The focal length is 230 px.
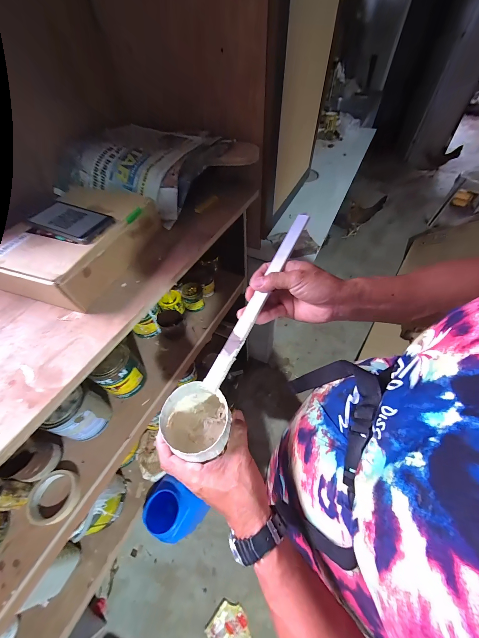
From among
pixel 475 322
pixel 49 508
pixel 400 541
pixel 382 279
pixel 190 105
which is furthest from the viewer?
pixel 190 105

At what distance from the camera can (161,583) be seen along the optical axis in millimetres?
942

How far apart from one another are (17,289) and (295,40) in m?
0.661

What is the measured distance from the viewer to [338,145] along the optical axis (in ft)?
4.800

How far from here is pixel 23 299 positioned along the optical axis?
0.423 meters

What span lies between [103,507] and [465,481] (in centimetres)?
86.2

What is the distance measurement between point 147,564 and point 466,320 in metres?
1.410

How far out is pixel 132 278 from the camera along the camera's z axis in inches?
17.53

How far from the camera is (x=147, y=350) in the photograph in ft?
2.363

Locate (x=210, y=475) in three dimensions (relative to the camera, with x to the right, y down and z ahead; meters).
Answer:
(-0.035, 0.188, 0.279)

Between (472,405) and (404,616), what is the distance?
131 mm

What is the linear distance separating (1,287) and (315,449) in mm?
605

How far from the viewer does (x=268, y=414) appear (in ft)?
4.460

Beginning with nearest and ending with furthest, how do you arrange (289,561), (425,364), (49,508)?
(425,364), (289,561), (49,508)

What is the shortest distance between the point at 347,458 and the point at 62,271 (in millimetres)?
463

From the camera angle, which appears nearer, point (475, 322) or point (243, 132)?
point (475, 322)

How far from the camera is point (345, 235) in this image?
2284 millimetres

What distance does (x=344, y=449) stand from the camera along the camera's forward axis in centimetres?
25.7

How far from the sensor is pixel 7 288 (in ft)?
1.438

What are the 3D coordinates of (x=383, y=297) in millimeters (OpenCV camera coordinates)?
(196, -30, 317)

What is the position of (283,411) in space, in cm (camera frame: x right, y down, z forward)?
(26.0, 54.8, 138.5)

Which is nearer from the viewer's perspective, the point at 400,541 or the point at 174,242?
the point at 400,541
